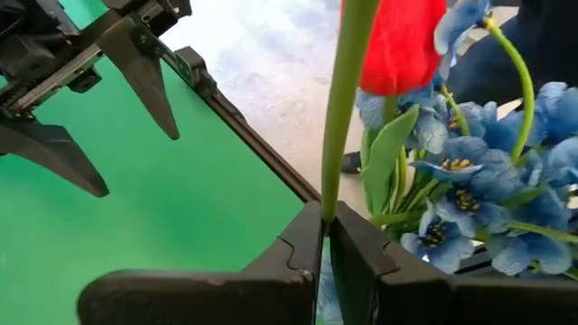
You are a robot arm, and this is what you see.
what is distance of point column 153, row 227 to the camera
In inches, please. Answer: Its depth is about 14.4 in.
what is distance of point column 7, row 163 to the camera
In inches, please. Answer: Its depth is about 15.5 in.
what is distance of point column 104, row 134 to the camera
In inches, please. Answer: Its depth is about 16.9 in.
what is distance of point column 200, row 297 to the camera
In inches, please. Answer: Its depth is about 1.4 in.
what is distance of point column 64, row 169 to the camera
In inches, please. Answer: Its depth is about 8.0 in.
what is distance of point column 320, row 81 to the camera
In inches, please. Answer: Its depth is about 65.2 in.
